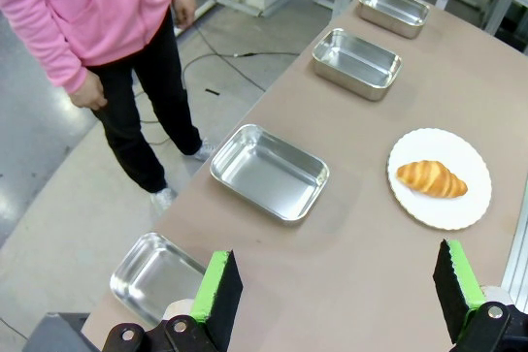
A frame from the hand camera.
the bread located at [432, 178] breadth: 6.6 centimetres
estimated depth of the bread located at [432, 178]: 62.2 centimetres
